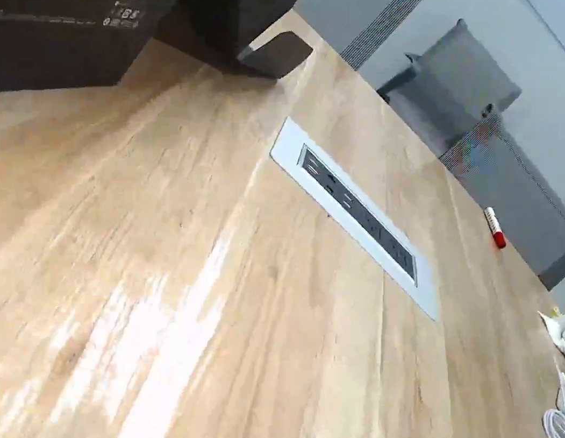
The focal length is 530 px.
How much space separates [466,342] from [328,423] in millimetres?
334

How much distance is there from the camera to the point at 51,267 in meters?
0.24

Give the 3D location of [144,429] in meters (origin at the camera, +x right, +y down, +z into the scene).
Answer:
(-0.060, 0.094, 0.221)

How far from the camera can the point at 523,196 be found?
122.7 cm

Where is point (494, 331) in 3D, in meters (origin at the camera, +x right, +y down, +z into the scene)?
(0.283, 0.142, 0.713)

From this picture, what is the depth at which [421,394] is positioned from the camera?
44.7cm

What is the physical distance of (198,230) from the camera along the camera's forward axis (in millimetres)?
353

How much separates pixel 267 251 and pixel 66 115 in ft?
0.57

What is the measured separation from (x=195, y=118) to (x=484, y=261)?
2.037ft

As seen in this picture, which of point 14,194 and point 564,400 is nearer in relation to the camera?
point 14,194

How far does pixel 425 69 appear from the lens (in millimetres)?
2506

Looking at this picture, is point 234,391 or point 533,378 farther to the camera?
point 533,378

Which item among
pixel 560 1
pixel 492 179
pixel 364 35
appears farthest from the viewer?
pixel 560 1

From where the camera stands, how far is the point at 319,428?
317 mm

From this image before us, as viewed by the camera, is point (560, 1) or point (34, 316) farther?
point (560, 1)

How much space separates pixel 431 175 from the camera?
0.99 m

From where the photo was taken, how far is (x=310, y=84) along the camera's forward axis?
0.77 meters

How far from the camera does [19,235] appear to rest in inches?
9.38

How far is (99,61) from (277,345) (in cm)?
22.2

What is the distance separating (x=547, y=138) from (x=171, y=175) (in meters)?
2.70

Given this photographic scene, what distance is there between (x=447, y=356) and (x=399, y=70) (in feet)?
7.68

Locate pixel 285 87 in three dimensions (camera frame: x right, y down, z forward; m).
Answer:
(0.005, -0.161, 0.677)

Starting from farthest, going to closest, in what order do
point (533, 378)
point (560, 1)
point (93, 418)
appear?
point (560, 1)
point (533, 378)
point (93, 418)
